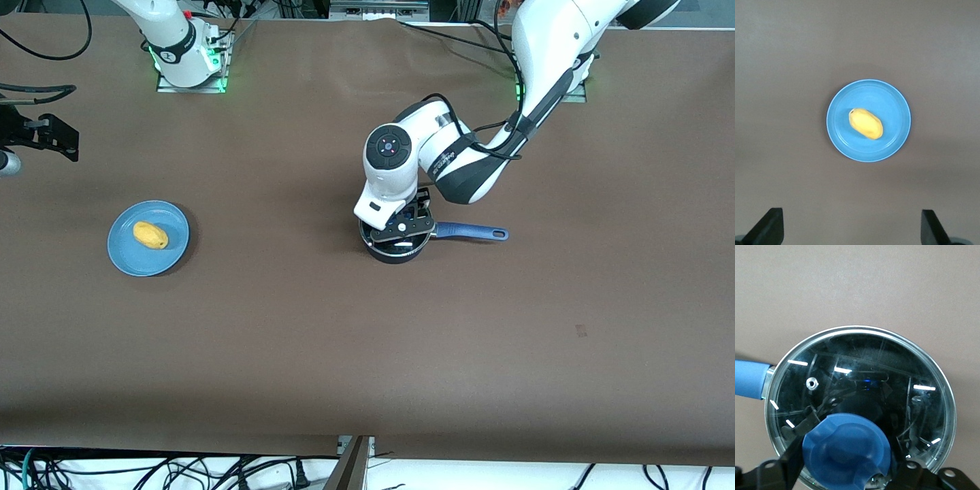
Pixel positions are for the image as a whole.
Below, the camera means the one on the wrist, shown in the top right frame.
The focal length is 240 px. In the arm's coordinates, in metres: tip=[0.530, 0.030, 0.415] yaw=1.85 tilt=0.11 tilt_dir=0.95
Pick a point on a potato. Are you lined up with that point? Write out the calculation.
Potato: pixel (867, 122)
Spot straight below the gripper: (852, 123)
Offset right in the image ≈ 0.034 m
Offset up in the image ≈ 0.001 m
Image right, in the arm's axes = (cos(yaw), sin(yaw)) = (cos(1.85), sin(1.85)) = (-0.276, 0.961)
Image up, in the arm's axes = (-sin(yaw), cos(yaw)) = (-0.961, -0.276)
Move = offset right × image right + offset up × image up = 0.034 × (-0.276, 0.961) + 0.001 × (-0.961, -0.276) = (-0.010, 0.032) m
Goal = tip + move = (0.530, 0.030) + (-0.010, 0.032) = (0.520, 0.062) m
Distance to move = √((-0.010)² + 0.032²) = 0.034 m
Lined up (within 0.02 m)? 0.034 ≥ 0.02, so no
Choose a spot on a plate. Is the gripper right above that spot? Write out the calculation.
Plate: pixel (896, 103)
Spot straight below the gripper: (852, 123)
Offset right in the image ≈ 0.108 m
Offset up in the image ≈ 0.038 m
Image right, in the arm's axes = (cos(yaw), sin(yaw)) = (cos(1.85), sin(1.85)) = (-0.276, 0.961)
Image up, in the arm's axes = (-sin(yaw), cos(yaw)) = (-0.961, -0.276)
Move = offset right × image right + offset up × image up = 0.108 × (-0.276, 0.961) + 0.038 × (-0.961, -0.276) = (-0.066, 0.093) m
Goal = tip + move = (0.530, 0.030) + (-0.066, 0.093) = (0.464, 0.123) m
Distance to move = √((-0.066)² + 0.093²) = 0.114 m
Lined up (within 0.02 m)? 0.114 ≥ 0.02, so no
